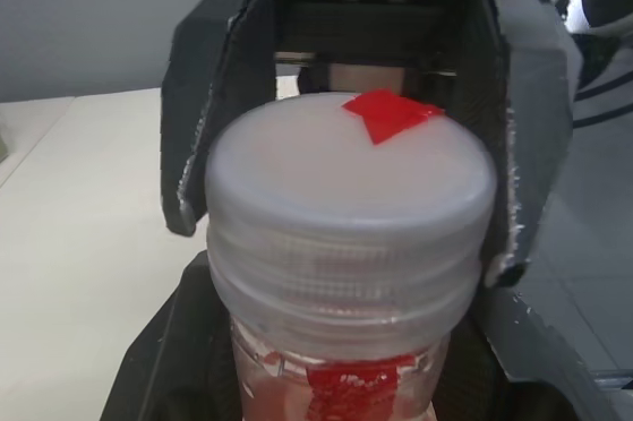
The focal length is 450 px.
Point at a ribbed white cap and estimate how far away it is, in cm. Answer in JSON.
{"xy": [379, 259], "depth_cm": 5.0}
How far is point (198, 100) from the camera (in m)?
0.07
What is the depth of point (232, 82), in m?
0.07
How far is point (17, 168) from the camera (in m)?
0.49
